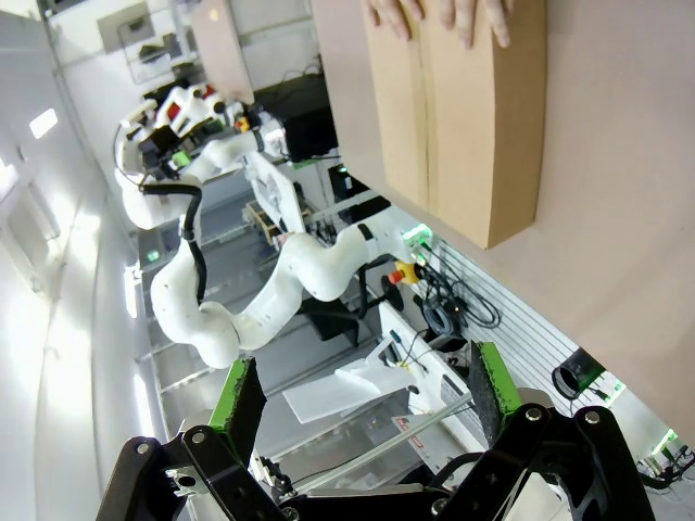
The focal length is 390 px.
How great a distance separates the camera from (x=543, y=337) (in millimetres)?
845

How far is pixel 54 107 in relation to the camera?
393.0 centimetres

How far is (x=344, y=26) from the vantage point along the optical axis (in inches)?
29.15

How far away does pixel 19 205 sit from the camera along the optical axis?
2308mm

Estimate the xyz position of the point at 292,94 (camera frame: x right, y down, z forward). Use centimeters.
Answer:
(-33.9, -108.2, 227.0)

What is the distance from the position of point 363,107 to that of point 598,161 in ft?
1.907

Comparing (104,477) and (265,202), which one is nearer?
(104,477)

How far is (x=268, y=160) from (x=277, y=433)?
2.556m

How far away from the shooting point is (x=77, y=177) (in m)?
4.242

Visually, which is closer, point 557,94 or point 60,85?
point 557,94

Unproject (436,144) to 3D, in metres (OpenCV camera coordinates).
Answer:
(0.120, -0.170, 0.511)

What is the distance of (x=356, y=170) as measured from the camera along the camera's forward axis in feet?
3.412

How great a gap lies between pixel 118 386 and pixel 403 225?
3.126 meters

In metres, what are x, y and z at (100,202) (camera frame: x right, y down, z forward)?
(-3.651, -1.003, 5.014)

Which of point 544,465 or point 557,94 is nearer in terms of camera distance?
point 544,465

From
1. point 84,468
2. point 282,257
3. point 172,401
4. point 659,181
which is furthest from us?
point 172,401

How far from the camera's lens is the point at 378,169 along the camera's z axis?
0.927 metres

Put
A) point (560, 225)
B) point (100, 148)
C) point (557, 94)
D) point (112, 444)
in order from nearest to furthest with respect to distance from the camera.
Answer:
point (557, 94) < point (560, 225) < point (112, 444) < point (100, 148)

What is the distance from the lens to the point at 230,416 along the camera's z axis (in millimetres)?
109

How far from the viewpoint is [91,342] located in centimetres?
286.7

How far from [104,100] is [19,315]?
15.059 ft

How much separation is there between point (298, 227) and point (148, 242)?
4.901 metres

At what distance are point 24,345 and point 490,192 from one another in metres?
2.537
